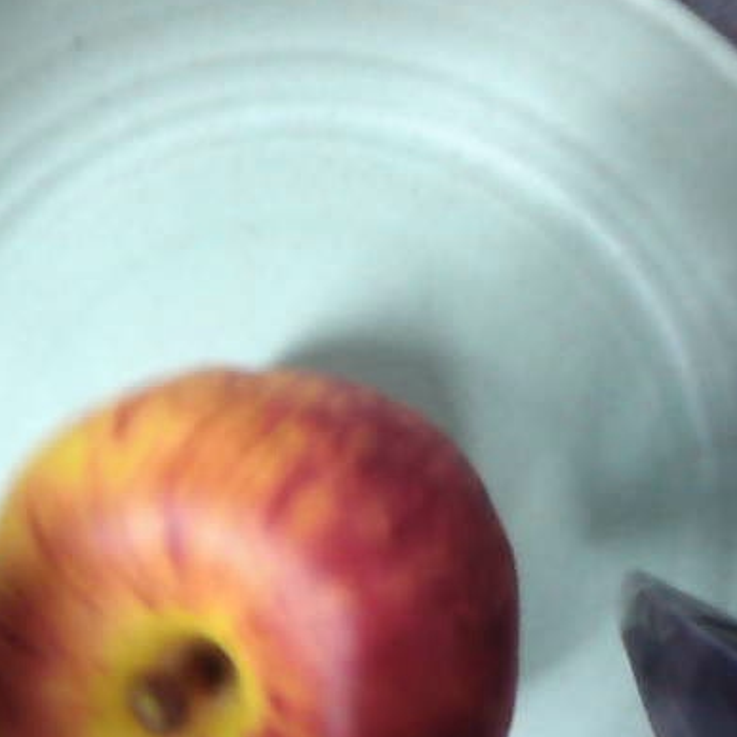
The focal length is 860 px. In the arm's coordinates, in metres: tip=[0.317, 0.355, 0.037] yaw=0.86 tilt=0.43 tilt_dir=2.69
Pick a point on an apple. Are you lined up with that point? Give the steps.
Apple: pixel (250, 625)
Going straight down, the gripper lands at: (330, 595)
Gap right in the picture: about -0.002 m
Gap up in the picture: about 0.005 m, ignoring height (the point only appears below the landing spot because of the viewpoint)
Picture right, in the arm's axes = (cos(yaw), sin(yaw)) = (cos(0.86), sin(0.86)) = (0.652, 0.758)
Picture up, in the arm's axes = (-sin(yaw), cos(yaw)) = (-0.758, 0.652)
Move = gap right * picture right + gap up * picture up = -0.002 * (0.652, 0.758) + 0.005 * (-0.758, 0.652) = (-0.005, 0.002) m
Target = tip + move = (0.317, 0.355) + (-0.005, 0.002) = (0.312, 0.357) m
Distance to move = sqrt((-0.005)^2 + 0.002^2) = 0.005 m
Lined up (within 0.02 m)? 0.005 < 0.02, so yes
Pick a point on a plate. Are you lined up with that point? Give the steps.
Plate: pixel (280, 166)
Going straight down, the gripper lands at: (330, 595)
Gap right in the picture: about -0.011 m
Gap up in the picture: about 0.072 m
Picture right, in the arm's axes = (cos(yaw), sin(yaw)) = (cos(0.86), sin(0.86)) = (0.652, 0.758)
Picture up, in the arm's axes = (-sin(yaw), cos(yaw)) = (-0.758, 0.652)
Move = gap right * picture right + gap up * picture up = -0.011 * (0.652, 0.758) + 0.072 * (-0.758, 0.652) = (-0.062, 0.039) m
Target = tip + move = (0.317, 0.355) + (-0.062, 0.039) = (0.255, 0.394) m
Distance to move = sqrt((-0.062)^2 + 0.039^2) = 0.073 m
Lined up (within 0.02 m)? 0.073 >= 0.02, so no
